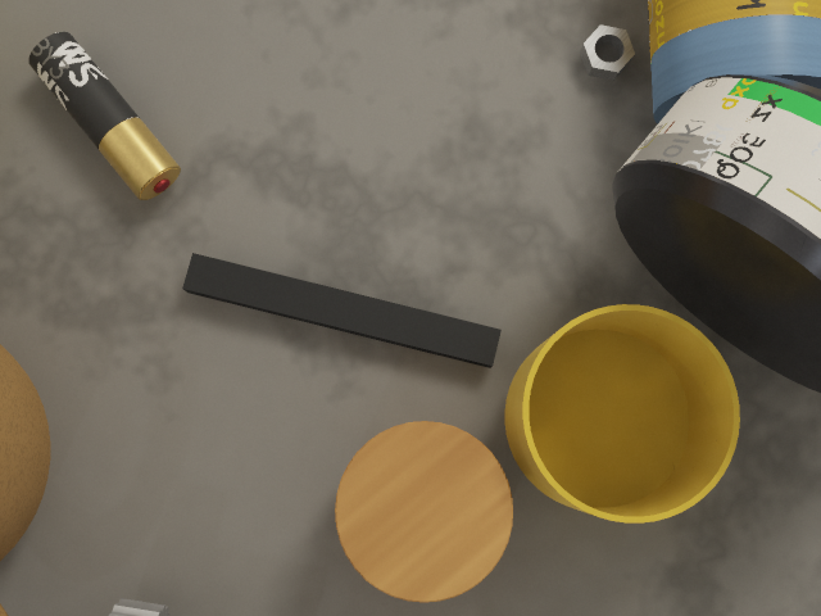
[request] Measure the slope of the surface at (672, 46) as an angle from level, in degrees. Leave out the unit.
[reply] 66
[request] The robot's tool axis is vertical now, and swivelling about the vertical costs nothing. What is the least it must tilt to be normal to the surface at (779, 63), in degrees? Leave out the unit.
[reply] 2
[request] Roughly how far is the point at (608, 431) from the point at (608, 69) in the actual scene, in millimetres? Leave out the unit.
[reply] 101
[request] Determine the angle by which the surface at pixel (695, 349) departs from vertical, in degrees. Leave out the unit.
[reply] 0
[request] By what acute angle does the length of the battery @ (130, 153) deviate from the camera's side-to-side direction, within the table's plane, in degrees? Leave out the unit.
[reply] 50
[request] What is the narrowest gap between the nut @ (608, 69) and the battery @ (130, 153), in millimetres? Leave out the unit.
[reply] 118
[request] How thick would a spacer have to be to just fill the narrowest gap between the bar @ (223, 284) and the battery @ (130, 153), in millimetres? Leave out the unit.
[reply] 20
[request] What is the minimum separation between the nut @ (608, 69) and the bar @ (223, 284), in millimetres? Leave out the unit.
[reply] 79
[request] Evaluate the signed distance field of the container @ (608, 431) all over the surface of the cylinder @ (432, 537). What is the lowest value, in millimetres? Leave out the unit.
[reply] 7
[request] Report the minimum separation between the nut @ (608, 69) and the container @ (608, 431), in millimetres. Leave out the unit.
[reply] 71
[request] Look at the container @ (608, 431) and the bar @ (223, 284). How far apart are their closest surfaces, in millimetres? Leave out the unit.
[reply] 7
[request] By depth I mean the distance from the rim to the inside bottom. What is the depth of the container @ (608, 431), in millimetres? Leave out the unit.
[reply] 37
